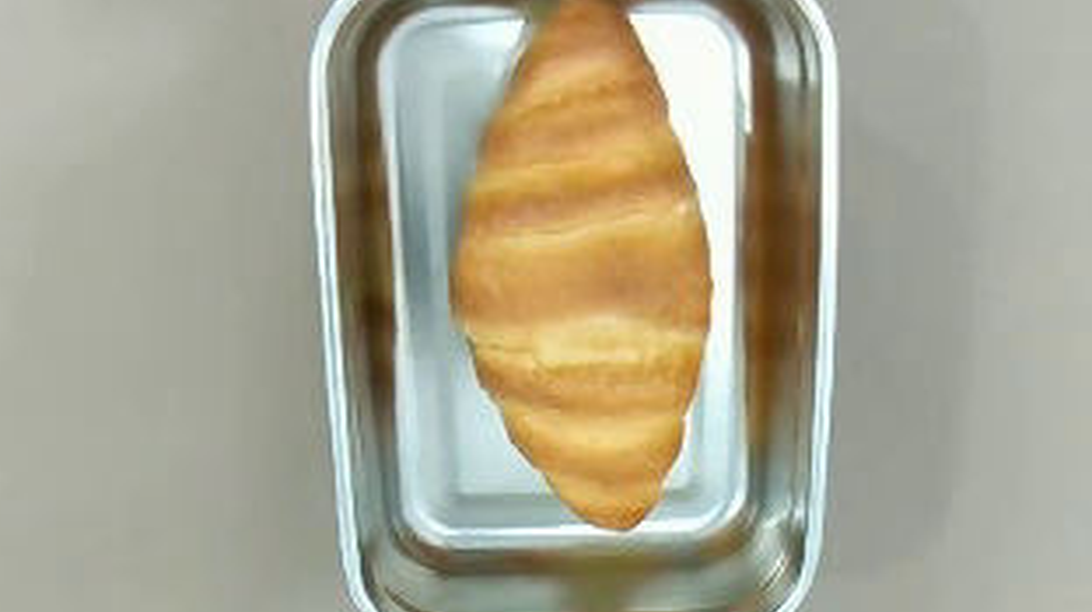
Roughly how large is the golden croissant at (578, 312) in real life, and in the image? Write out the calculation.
Actual span ≈ 12.5 cm
Edges: (549, 479), (629, 21)
Span in pixels = √((629 − 549)² + (479 − 21)²) = 465 px
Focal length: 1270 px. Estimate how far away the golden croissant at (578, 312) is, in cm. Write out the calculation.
Distance = focal length × actual span / span in pixels = 1270 × 12.5 / 465 = 34.1 cm
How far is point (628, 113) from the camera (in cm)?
31.0
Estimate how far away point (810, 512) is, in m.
0.334
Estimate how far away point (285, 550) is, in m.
0.394
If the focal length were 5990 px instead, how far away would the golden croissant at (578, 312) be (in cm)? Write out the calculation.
Distance = focal length × actual span / span in pixels = 5990 × 12.5 / 465 = 161.0 cm
